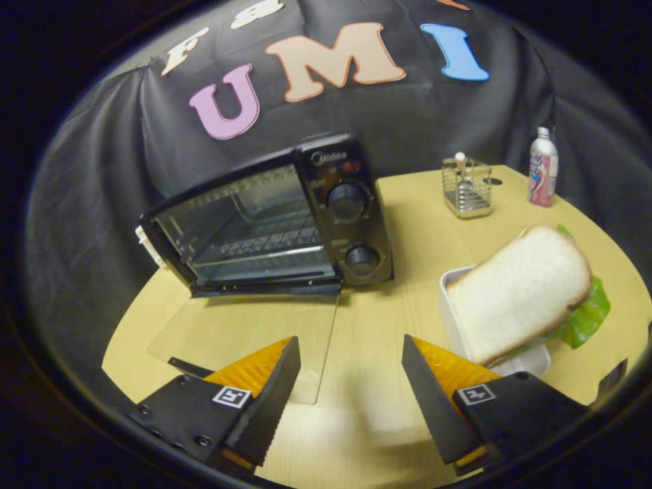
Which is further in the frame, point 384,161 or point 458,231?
point 384,161

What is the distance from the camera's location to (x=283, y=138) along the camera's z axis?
2.287 feet

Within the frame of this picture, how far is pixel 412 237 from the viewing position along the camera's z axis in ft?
1.180

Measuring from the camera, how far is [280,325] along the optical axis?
0.938ft

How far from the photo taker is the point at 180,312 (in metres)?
0.380

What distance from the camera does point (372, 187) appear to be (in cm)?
19.2

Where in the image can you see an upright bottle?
[542, 169]

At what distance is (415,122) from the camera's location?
57.6 centimetres

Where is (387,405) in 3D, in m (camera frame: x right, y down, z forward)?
(0.054, 0.182, 0.158)

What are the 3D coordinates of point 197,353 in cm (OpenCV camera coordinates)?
(-22.2, 19.9, 28.0)

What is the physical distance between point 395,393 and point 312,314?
0.159 meters

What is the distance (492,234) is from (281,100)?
76.3 centimetres

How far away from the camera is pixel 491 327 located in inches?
5.35

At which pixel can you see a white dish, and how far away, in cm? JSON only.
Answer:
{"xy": [451, 312], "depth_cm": 17.1}

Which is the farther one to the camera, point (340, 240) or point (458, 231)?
point (458, 231)

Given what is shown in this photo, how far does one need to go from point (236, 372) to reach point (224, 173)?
216mm

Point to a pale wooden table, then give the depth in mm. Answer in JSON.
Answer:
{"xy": [414, 263], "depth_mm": 307}

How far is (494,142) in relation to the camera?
525 mm

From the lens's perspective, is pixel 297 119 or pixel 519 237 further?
pixel 297 119

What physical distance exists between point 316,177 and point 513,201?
45.8 centimetres
